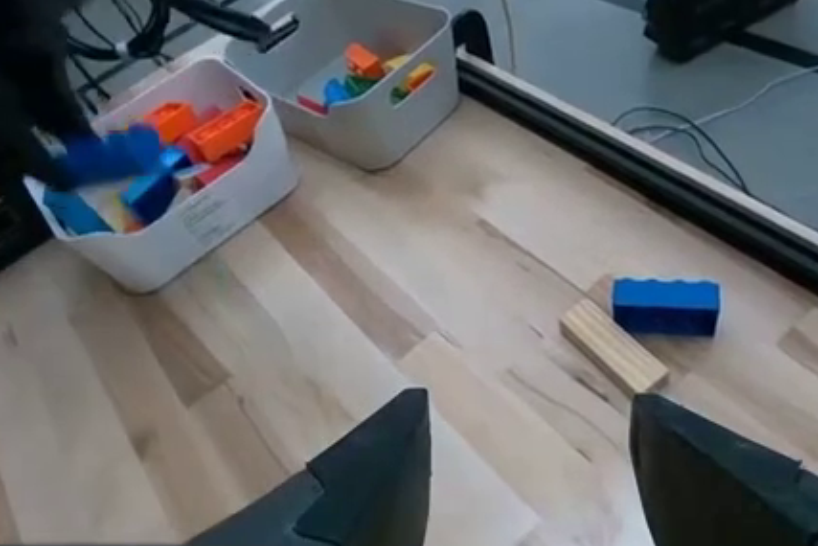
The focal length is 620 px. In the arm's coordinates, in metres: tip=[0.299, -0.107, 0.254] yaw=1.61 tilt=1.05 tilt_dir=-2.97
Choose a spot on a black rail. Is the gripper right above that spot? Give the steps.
Black rail: at (753, 238)
Spot straight below the gripper: below the picture
Offset right in the picture ~ 0.128 m
Offset up in the picture ~ 0.243 m
Picture right, in the arm's axes = (cos(yaw), sin(yaw)) = (cos(1.61), sin(1.61)) = (-0.039, 0.999)
Picture up, in the arm's axes = (-sin(yaw), cos(yaw)) = (-0.999, -0.039)
Move = offset right * picture right + offset up * picture up = 0.128 * (-0.039, 0.999) + 0.243 * (-0.999, -0.039) = (-0.248, 0.118) m
Goal = tip + move = (0.299, -0.107) + (-0.248, 0.118) = (0.051, 0.011) m
Length of the move = sqrt((-0.248)**2 + 0.118**2) = 0.275 m
Lined up (within 0.02 m)? 0.275 >= 0.02, so no
